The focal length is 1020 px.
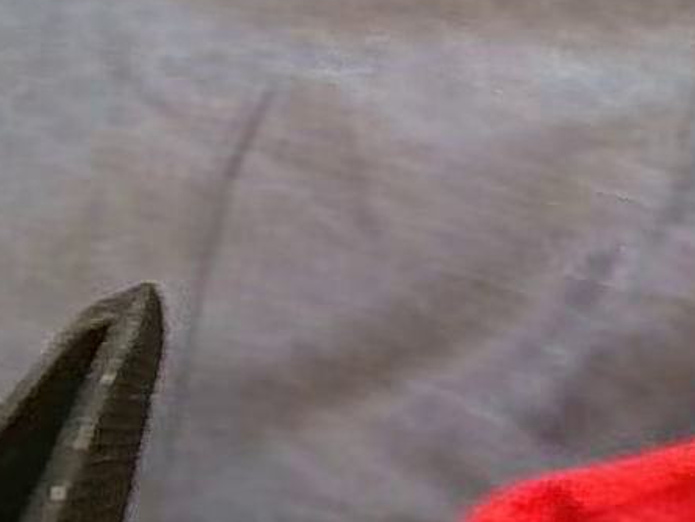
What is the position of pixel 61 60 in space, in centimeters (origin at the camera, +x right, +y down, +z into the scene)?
(-5.2, -3.6, 19.1)

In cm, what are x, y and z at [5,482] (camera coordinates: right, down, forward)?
(-2.9, 1.9, 8.7)

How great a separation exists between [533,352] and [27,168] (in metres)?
0.09

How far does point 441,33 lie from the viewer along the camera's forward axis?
0.20 metres

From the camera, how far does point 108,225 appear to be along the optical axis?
0.583ft

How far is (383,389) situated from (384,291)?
0.02 metres

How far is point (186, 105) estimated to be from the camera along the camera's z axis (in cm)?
18.8

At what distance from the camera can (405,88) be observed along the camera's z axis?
19.1 cm

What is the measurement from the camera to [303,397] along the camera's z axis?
16.4cm

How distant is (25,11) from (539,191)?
0.329 feet

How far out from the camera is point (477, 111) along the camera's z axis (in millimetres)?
189

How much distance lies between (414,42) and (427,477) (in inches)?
3.26

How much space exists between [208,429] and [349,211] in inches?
1.80

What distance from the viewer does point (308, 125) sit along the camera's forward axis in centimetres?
18.7

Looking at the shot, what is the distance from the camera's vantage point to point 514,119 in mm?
188

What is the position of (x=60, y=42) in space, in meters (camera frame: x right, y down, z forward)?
(-0.053, -0.039, 0.193)

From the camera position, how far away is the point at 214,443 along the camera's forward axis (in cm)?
16.0
